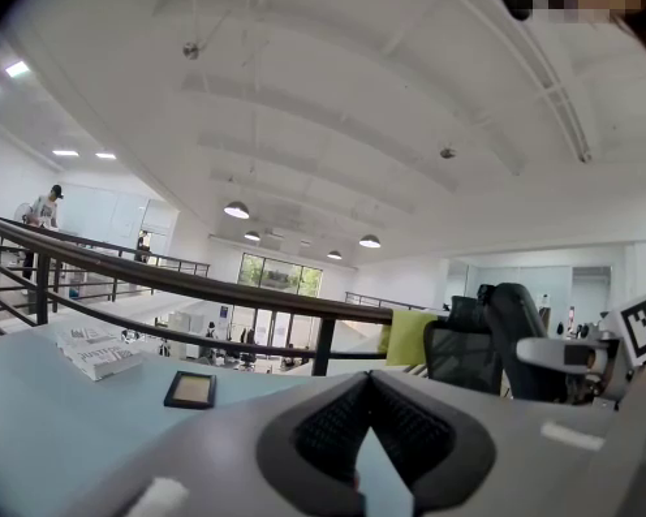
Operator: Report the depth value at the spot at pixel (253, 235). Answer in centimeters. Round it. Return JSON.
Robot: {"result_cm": 550}
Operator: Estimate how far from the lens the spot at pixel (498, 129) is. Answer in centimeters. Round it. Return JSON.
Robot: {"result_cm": 171}
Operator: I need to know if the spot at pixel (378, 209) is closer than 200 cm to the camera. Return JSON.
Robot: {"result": false}
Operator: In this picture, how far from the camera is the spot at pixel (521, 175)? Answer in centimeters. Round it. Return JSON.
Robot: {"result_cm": 208}
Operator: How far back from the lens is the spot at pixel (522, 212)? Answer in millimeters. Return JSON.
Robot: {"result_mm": 2093}
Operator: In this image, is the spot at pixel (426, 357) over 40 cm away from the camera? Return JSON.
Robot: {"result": true}
